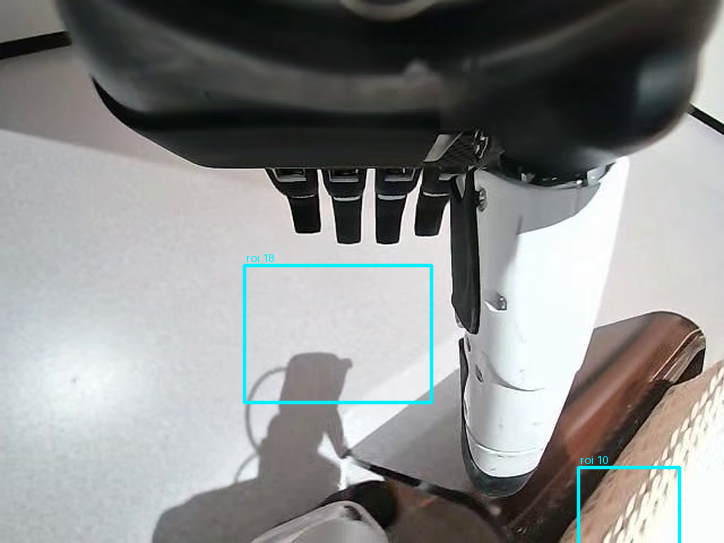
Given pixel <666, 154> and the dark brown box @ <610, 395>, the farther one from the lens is pixel <666, 154>.
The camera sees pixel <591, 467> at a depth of 8.8 inches.
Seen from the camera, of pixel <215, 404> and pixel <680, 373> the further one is pixel <215, 404>.
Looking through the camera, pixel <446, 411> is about 21.4 inches away.
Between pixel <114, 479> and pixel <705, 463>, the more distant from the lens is pixel <114, 479>.
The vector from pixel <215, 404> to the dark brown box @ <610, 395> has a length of 18.8 inches.
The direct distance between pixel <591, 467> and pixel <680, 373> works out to 5.0 inches.
